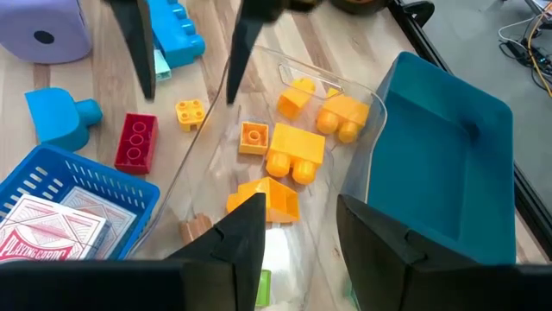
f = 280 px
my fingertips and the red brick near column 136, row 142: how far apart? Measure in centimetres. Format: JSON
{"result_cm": 25.9}

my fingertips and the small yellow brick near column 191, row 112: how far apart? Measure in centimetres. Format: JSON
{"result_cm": 26.3}

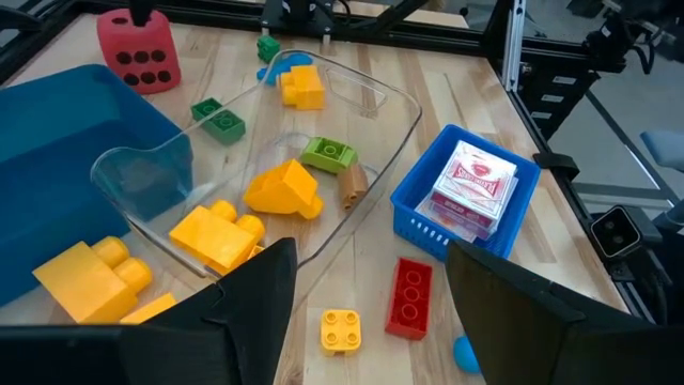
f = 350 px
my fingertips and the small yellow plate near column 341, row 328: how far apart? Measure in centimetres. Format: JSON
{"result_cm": 18.9}

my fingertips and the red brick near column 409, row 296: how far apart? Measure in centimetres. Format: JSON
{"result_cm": 21.2}

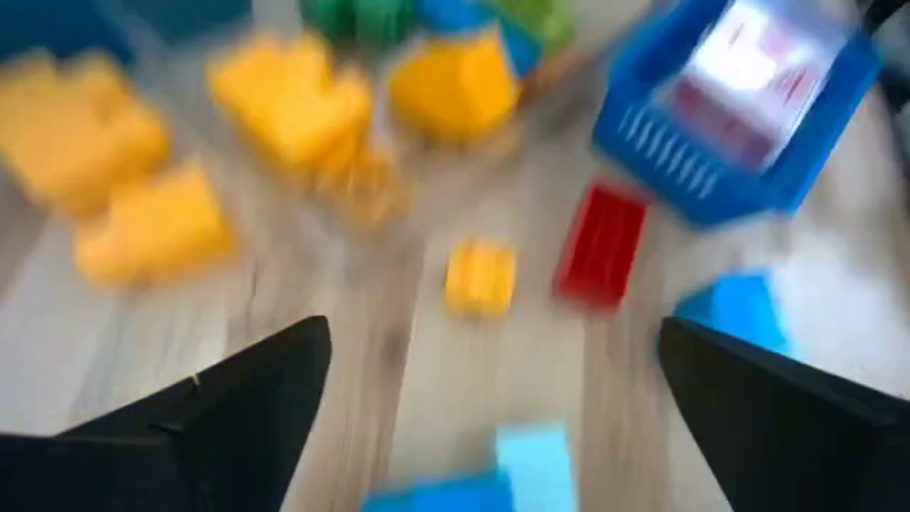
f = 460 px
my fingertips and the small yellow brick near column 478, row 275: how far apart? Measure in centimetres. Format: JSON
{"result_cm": 11.1}

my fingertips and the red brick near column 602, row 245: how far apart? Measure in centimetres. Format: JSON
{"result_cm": 14.7}

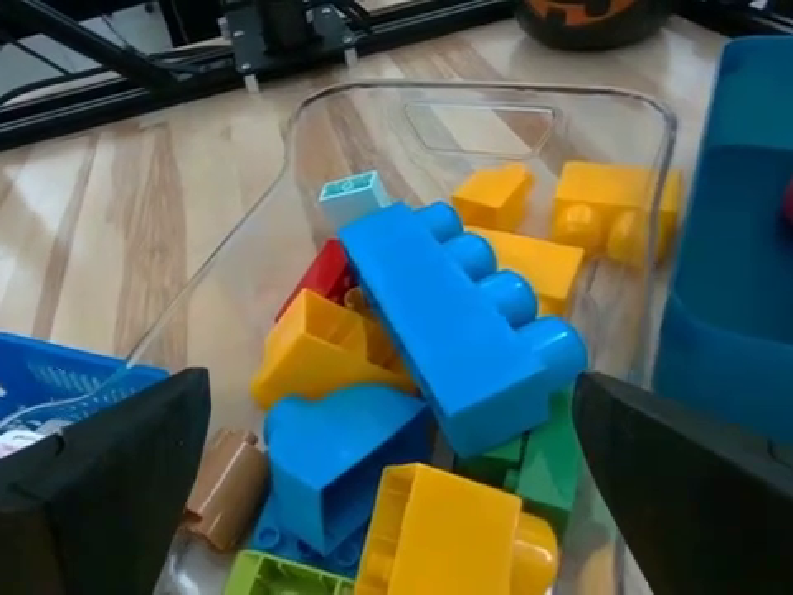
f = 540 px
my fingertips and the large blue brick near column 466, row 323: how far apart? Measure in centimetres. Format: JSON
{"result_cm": 10.2}

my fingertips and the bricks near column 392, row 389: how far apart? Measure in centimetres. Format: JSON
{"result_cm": 11.7}

